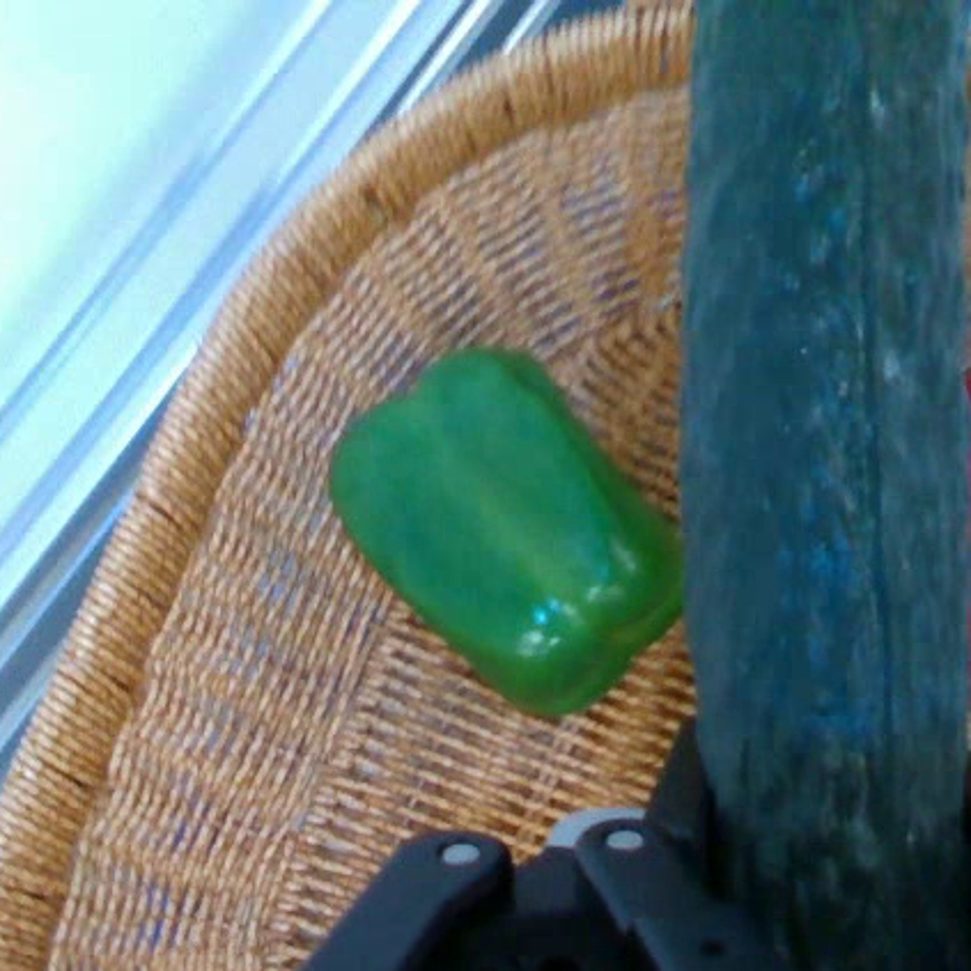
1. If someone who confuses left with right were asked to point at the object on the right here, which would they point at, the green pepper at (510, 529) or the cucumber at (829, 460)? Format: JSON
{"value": "the green pepper"}
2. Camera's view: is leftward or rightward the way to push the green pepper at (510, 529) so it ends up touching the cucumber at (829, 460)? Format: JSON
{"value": "rightward"}
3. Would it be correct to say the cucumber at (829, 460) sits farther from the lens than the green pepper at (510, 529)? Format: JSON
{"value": "no"}
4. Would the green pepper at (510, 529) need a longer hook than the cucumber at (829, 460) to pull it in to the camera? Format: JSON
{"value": "yes"}
